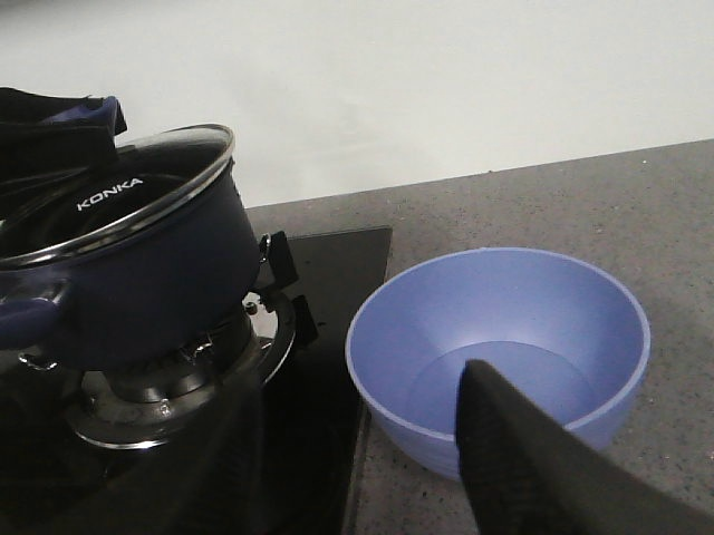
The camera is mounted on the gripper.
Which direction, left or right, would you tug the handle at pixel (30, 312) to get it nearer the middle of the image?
Right.
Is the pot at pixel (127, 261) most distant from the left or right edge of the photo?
Right.
